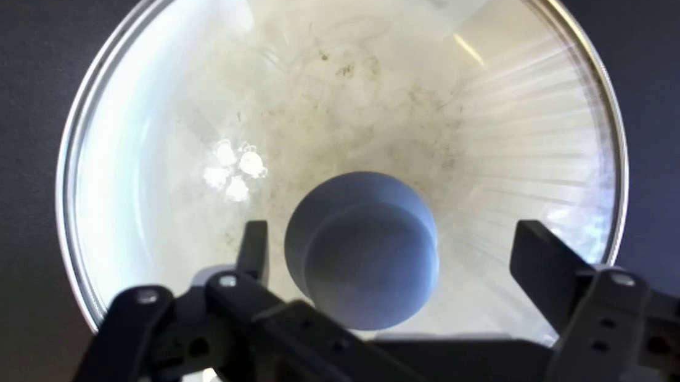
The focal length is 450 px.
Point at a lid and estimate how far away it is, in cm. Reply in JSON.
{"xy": [278, 80], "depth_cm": 26.8}
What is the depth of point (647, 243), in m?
0.316
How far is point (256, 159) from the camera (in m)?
0.281
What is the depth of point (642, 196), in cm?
30.6
